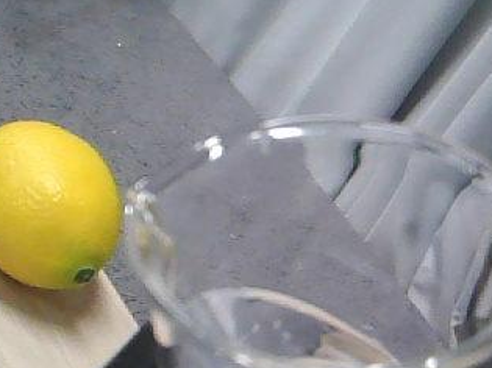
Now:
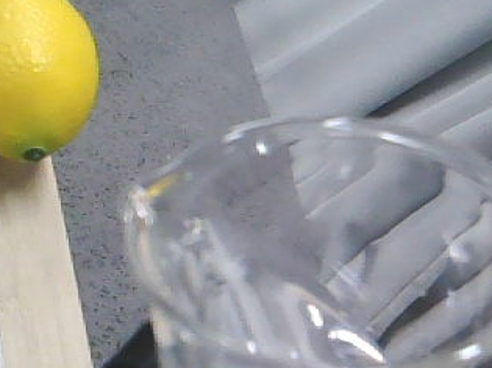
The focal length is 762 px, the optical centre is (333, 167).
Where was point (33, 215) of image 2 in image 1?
[108, 332]
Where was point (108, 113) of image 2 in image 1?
hidden
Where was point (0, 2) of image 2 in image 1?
[3, 153]
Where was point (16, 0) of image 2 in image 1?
[16, 146]
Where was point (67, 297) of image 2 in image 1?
out of view
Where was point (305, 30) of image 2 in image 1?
[301, 71]
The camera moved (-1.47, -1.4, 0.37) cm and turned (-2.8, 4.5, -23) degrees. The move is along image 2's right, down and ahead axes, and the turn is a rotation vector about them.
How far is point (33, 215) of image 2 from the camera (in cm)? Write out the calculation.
In image 1: (108, 332)
Lens distortion: small
Without the rotation = (108, 332) rotated by (2.8, -4.5, 23) degrees = (4, 184)
Shift in y = 184 - 215 = -31 px
Pixels from centre = 184 - 167 = 17 px
Depth = (focal length * move down - pixels from centre * move ahead) / shift = (762 * (-1.4) - 17 * 0.37) / (-31) = (-1066.8 - 6.29) / (-31) = -1073.09 / (-31) = 34.6 cm
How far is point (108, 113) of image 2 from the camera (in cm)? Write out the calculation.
In image 1: hidden, so can't triangulate
Depth by eye ≈ 48.1 cm
